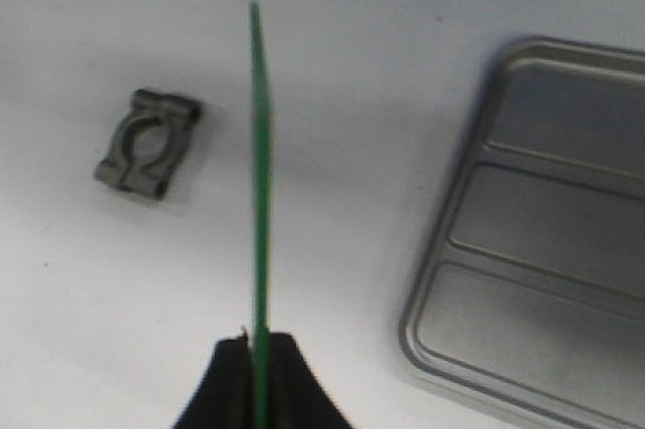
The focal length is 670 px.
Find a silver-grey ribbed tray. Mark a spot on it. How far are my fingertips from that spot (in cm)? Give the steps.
Where the fingertips would meet: pixel (261, 388), depth ≈ 11.7 cm
Silver-grey ribbed tray: pixel (575, 289), depth ≈ 25.0 cm
Ahead = object depth − fingertip depth = 25.0 − 11.7 = 13.3 cm
Right of the fingertips ≈ 12.0 cm
Down from the fingertips ≈ 0.0 cm
Total distance = √(ahead² + right² + down²) = √(13.3² + 12.0² + 0.0²) = 17.9 cm
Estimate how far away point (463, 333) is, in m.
0.26
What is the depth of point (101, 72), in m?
0.38
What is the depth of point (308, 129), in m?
0.31
